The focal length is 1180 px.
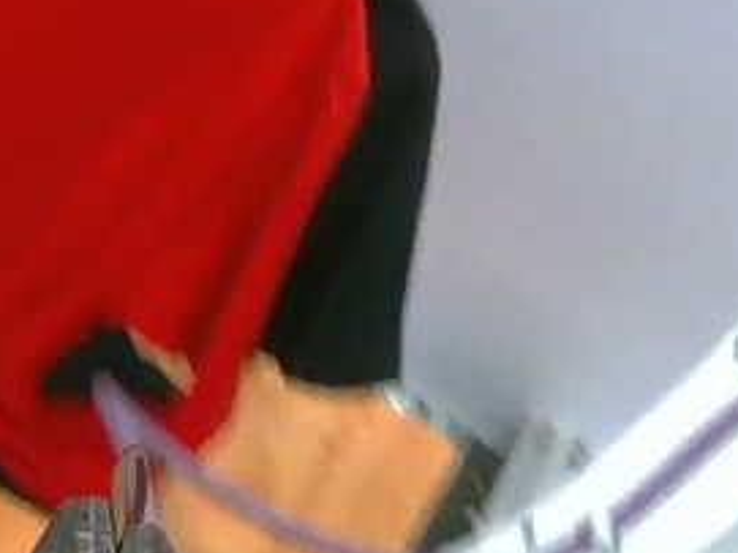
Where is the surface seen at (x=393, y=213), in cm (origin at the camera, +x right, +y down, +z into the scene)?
(0.9, -3.0, 59.2)

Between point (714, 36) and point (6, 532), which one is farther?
point (714, 36)

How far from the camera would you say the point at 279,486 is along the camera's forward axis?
80.6cm

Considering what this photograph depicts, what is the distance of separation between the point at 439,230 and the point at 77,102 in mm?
382

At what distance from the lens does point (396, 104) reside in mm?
573

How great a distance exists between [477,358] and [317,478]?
0.20 m

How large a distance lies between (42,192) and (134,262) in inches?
2.99

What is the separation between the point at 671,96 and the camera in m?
0.83

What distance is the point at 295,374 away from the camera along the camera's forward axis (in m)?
0.63

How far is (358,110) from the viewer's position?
56.2 cm

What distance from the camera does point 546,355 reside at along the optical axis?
951 millimetres

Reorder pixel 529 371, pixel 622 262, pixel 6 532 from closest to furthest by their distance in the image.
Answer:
pixel 6 532 < pixel 622 262 < pixel 529 371

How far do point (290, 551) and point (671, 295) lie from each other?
0.33 metres

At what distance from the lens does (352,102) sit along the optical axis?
557 mm

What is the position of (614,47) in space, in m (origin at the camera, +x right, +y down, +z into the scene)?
(0.152, -0.146, 0.827)

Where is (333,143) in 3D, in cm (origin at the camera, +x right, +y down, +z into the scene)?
(-1.9, -6.1, 56.4)

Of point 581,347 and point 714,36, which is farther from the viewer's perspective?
point 581,347

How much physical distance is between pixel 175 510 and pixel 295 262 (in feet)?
0.72

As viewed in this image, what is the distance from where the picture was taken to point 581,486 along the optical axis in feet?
1.40

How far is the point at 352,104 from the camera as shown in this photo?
55.8 cm

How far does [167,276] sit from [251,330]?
2.12 inches

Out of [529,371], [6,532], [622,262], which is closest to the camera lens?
[6,532]
